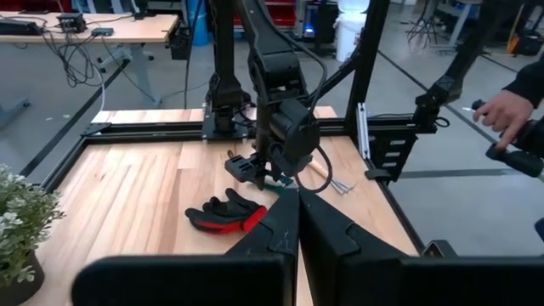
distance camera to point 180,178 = 639 mm
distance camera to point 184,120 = 834 mm
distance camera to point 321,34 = 4056 mm
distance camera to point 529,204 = 1835 mm
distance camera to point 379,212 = 585 mm
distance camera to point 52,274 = 444 mm
